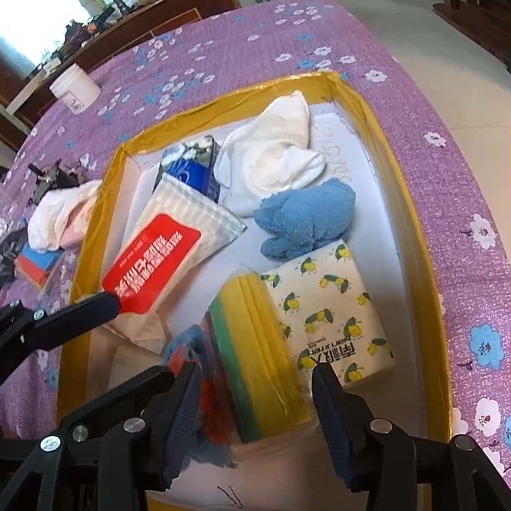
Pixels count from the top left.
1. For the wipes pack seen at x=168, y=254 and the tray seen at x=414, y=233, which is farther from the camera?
The wipes pack.
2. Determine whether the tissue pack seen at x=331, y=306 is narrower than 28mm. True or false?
False.
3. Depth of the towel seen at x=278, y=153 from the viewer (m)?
0.183m.
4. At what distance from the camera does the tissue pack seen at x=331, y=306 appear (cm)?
14.0cm.
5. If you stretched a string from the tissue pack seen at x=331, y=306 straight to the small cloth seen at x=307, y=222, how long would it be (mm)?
44mm.
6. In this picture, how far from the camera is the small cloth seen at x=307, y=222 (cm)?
14.6cm.
